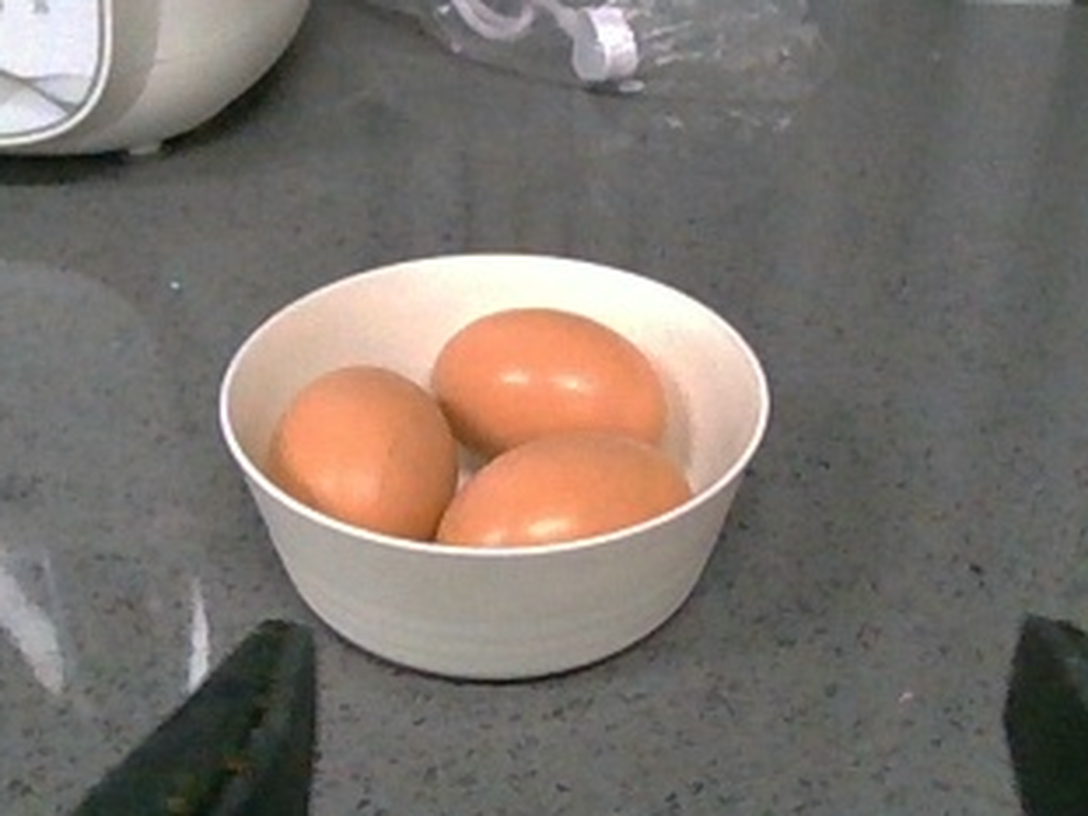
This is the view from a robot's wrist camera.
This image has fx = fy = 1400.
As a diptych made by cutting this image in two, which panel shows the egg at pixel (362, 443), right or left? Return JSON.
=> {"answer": "left"}
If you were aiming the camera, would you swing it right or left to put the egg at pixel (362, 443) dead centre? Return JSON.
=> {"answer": "left"}
